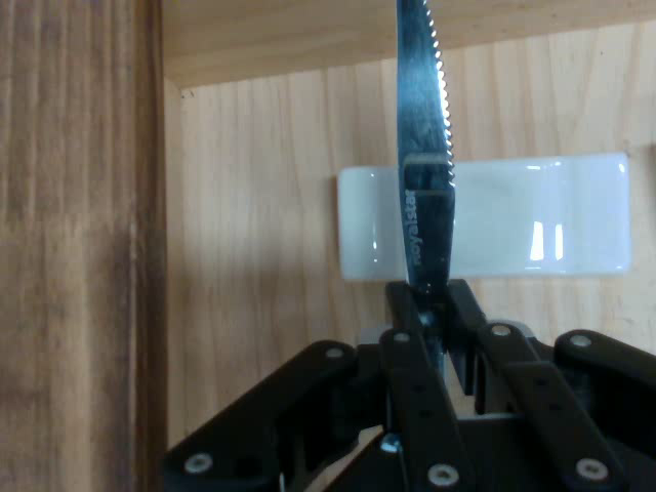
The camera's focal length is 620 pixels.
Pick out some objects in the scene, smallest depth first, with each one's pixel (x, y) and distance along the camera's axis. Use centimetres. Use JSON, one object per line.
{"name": "white ceramic dish", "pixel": [551, 215], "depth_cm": 21.7}
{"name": "light wooden box", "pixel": [169, 169], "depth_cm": 26.4}

